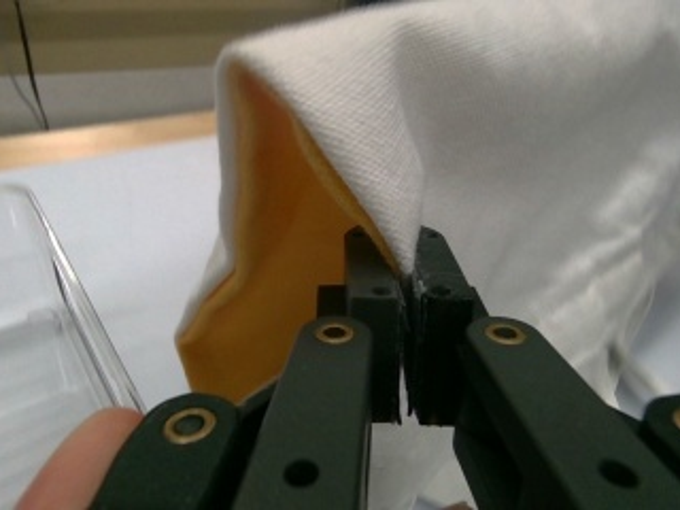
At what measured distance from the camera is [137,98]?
2103 millimetres

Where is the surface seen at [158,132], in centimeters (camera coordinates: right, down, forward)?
(-17.7, -11.9, 44.9)

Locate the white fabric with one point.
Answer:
(532, 137)

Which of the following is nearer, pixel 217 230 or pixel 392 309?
pixel 392 309

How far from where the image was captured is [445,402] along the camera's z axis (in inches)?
3.35

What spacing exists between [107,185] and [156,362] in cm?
17.1

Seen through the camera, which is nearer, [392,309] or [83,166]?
[392,309]

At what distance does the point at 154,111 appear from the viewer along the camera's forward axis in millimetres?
2042

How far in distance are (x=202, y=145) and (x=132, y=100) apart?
195.8 centimetres

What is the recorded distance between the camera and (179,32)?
4.810ft

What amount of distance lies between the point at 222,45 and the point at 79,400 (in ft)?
5.281

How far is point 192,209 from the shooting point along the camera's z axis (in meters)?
0.335

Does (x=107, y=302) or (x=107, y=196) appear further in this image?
(x=107, y=196)

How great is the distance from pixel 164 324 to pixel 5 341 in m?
0.075

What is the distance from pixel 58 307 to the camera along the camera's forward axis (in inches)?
9.89

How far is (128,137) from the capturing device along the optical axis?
433 millimetres

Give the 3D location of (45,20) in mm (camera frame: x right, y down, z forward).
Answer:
(-784, -626, 1226)

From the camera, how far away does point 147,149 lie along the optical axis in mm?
390
